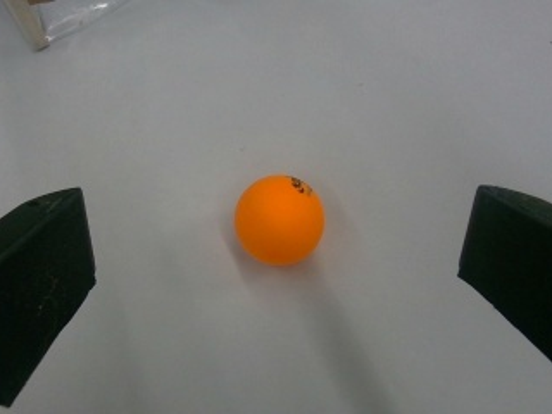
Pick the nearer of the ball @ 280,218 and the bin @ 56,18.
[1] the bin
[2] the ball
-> [2] the ball
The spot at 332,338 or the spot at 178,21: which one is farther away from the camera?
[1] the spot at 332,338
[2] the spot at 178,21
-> [2] the spot at 178,21
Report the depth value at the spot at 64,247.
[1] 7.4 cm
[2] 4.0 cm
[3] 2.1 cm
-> [1] 7.4 cm
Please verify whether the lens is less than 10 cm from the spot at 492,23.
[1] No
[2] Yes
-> [1] No
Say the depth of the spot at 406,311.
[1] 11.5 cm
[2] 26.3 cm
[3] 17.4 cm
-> [3] 17.4 cm
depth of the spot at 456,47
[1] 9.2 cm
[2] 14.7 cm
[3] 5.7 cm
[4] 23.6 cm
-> [4] 23.6 cm
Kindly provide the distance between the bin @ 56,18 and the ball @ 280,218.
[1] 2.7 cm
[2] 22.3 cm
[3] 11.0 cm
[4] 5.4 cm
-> [2] 22.3 cm
